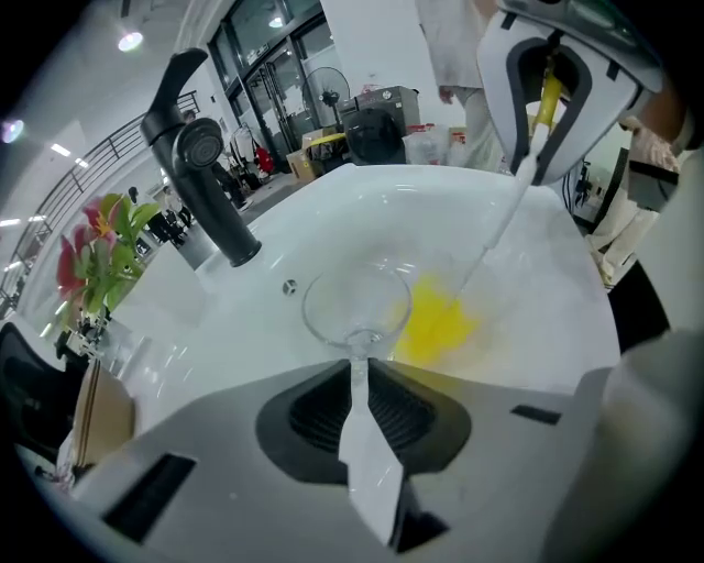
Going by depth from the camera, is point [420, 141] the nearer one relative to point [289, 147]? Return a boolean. true
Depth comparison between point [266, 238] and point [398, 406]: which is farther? point [266, 238]
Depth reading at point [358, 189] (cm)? about 24.3 cm
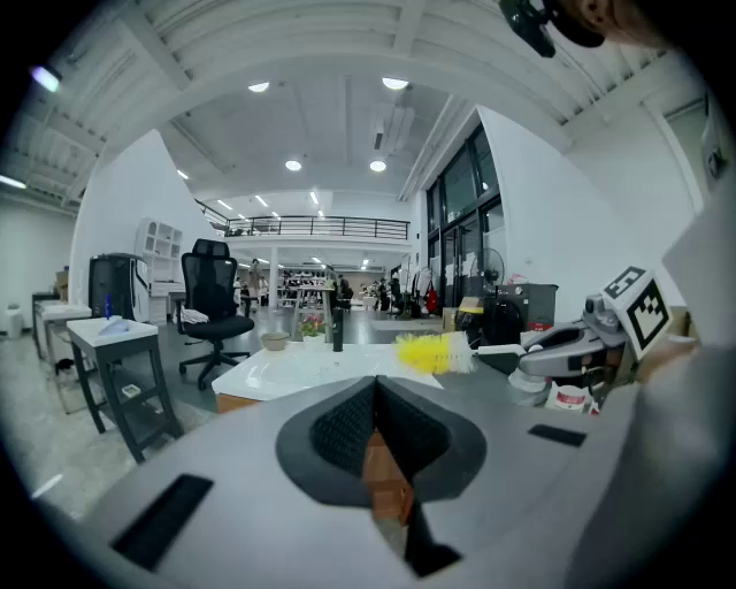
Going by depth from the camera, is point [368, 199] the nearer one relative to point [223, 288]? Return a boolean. false
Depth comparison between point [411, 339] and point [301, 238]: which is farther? point [301, 238]
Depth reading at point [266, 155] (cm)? about 355.5 cm
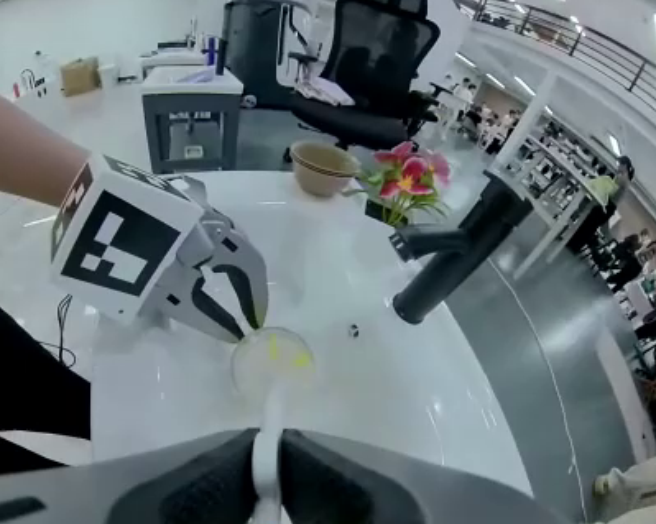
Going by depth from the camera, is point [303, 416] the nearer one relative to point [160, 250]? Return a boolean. false
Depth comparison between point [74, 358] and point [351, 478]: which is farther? point [74, 358]
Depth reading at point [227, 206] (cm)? about 34.8 cm
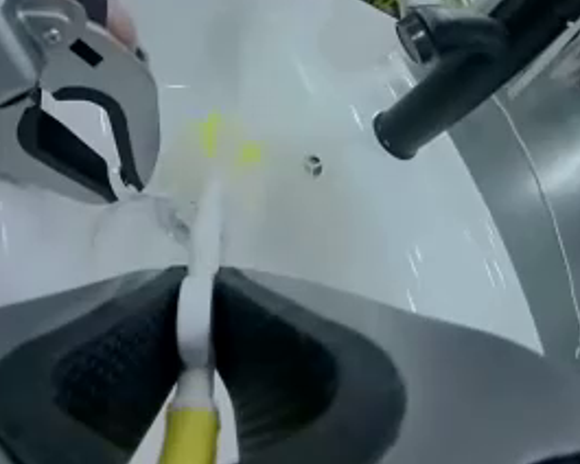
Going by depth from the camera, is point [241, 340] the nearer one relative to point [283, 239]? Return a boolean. true
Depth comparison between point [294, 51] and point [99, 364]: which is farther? point [294, 51]
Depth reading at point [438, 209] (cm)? about 26.9 cm
